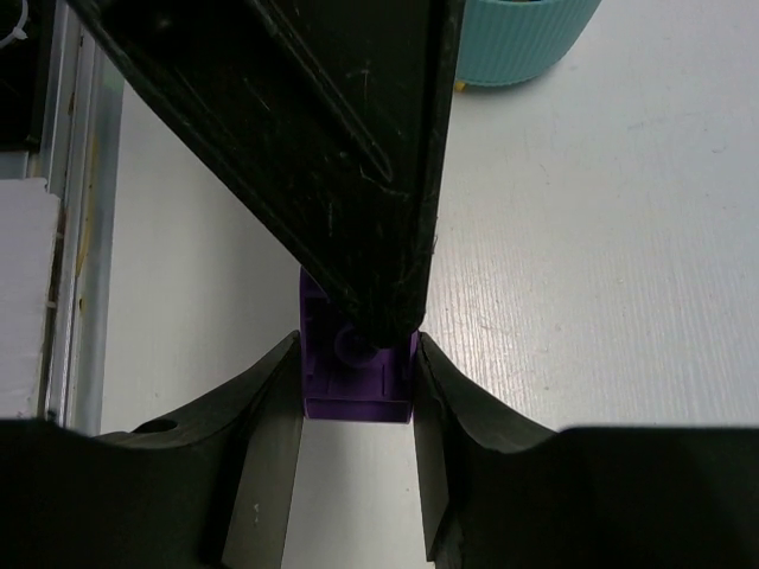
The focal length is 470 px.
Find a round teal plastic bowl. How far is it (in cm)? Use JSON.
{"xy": [512, 40], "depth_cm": 28.0}
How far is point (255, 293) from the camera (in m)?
0.318
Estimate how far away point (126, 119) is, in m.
0.348
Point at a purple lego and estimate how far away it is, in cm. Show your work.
Position in the image: (354, 379)
Edge pixels: (301, 344), (415, 348)
Apparent size = √((415 - 301)² + (348 - 344)²) = 114 px
Physical size ≈ 3.2 cm
Distance from the camera = focal length · physical size / apparent size = 470 · 3.2 / 114 = 13.2 cm
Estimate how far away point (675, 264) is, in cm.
32.0
